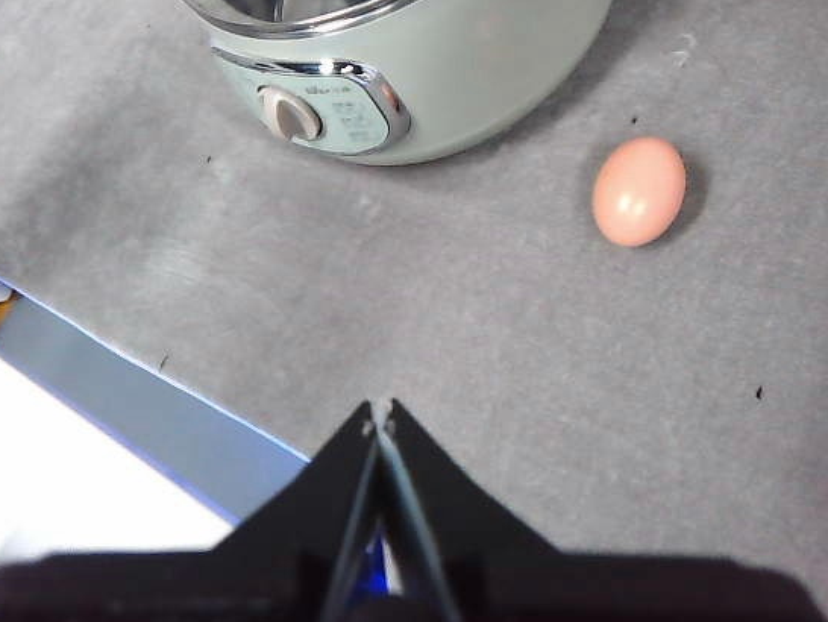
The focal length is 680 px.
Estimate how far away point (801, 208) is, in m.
0.338
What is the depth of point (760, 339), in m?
0.322
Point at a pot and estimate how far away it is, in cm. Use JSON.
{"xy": [460, 61], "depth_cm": 34.1}
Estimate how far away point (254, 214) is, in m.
0.476
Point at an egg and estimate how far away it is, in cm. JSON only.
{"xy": [640, 191], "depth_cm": 33.7}
